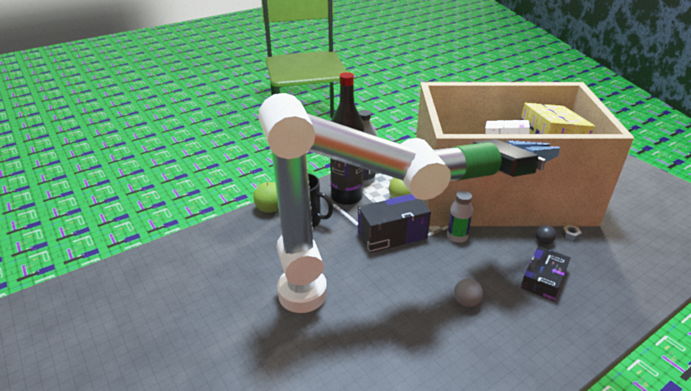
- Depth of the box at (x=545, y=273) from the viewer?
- ~0.93 m.
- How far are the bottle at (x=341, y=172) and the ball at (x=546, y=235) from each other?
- ~0.45 m.
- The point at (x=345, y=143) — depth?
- ~0.72 m.
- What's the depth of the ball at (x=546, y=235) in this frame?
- ~1.03 m.
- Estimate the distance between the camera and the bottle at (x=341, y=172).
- ~1.11 m.
